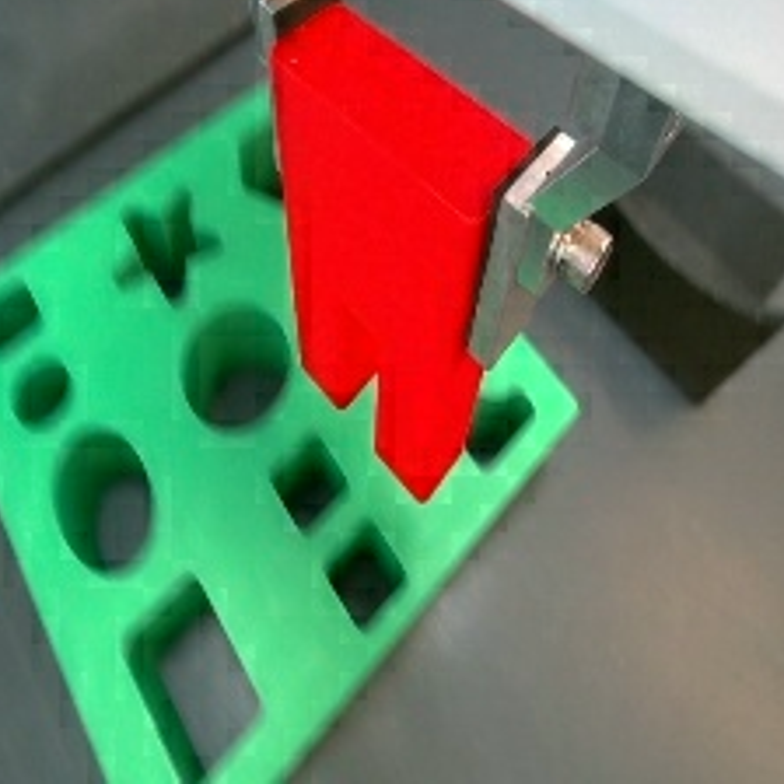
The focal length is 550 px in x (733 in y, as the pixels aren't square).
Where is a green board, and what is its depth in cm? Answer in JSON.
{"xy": [117, 351], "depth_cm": 26.5}
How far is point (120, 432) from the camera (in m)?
0.250
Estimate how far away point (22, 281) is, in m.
0.278
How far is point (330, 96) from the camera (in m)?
0.127
